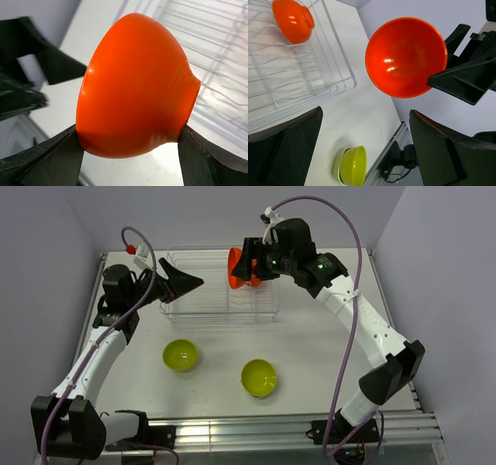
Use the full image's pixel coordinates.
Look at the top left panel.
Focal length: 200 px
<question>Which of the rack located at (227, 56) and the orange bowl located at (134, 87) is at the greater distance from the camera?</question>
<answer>the rack</answer>
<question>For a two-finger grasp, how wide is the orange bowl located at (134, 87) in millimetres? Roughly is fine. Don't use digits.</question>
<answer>seventy-one millimetres</answer>
